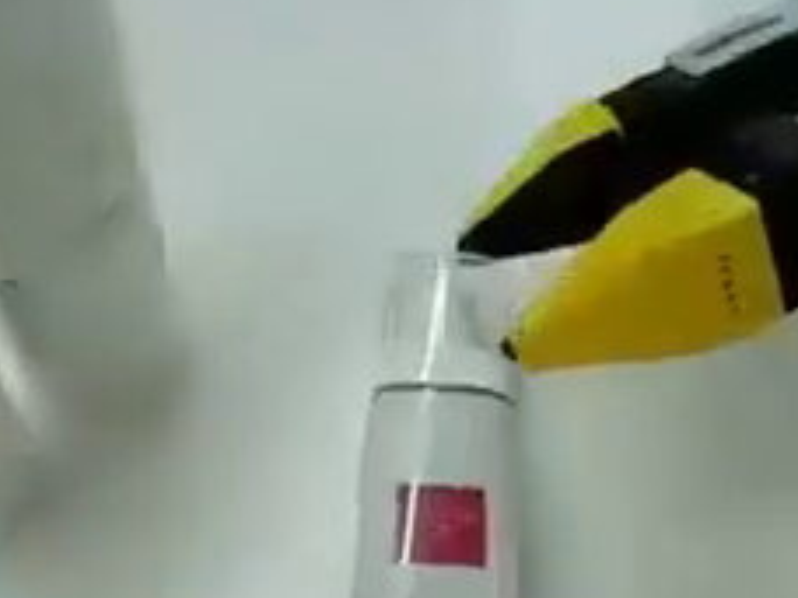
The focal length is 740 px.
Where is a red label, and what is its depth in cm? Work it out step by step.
Location: (439, 515)
Endpoints: (397, 526), (484, 526)
Size in pixels = 484 - 397 = 87 px
True size ~ 1.4 cm
Depth = focal length * true size / size in pixels = 740 * 1.4 / 87 = 11.9 cm
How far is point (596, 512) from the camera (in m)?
0.15
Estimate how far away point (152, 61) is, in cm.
28.9
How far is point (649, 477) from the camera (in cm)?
15.7
